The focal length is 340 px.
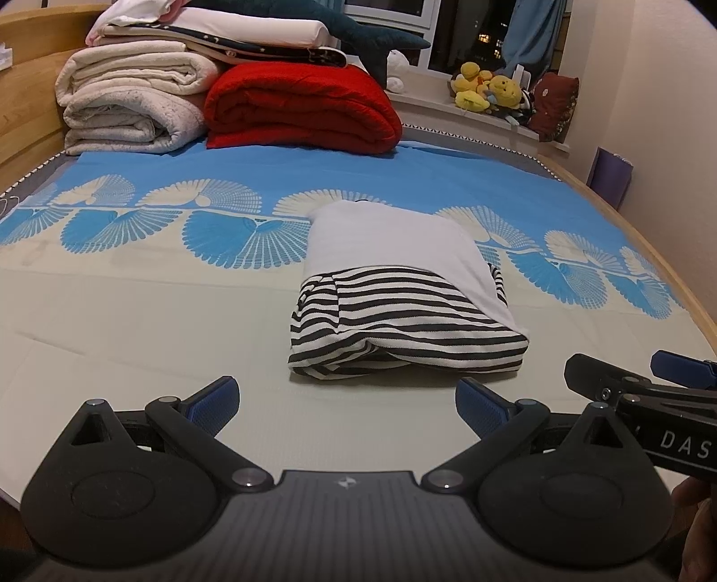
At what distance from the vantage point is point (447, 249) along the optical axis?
0.445 meters

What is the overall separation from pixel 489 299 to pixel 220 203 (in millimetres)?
509

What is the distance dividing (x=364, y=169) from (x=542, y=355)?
2.073 ft

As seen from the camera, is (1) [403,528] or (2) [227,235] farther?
(2) [227,235]

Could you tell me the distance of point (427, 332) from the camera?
0.338m

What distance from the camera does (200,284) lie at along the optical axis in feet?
1.390

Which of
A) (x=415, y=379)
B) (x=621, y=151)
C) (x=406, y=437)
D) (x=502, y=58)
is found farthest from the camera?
(x=502, y=58)

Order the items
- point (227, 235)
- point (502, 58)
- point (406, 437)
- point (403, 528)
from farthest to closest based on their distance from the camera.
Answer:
point (502, 58) > point (227, 235) > point (406, 437) > point (403, 528)

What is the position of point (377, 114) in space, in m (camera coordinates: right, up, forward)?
(0.065, 0.523, 0.820)

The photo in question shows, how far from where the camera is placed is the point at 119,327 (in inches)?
13.56

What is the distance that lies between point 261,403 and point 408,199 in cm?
56.3

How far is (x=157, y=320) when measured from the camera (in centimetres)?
36.5

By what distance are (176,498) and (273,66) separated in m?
1.002

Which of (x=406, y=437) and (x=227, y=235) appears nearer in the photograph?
(x=406, y=437)

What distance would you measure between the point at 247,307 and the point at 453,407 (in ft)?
0.874

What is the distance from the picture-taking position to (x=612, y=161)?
1061mm

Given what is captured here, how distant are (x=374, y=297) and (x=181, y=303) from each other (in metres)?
0.245

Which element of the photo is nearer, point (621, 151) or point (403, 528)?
point (403, 528)

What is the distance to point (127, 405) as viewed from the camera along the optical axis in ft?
0.904

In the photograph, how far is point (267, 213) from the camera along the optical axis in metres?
0.588

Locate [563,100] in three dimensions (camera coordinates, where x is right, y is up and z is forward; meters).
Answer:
(0.974, 0.947, 1.124)

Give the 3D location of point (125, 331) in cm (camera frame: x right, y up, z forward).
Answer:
(-27.8, -3.3, 34.2)

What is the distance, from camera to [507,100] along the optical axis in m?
1.249
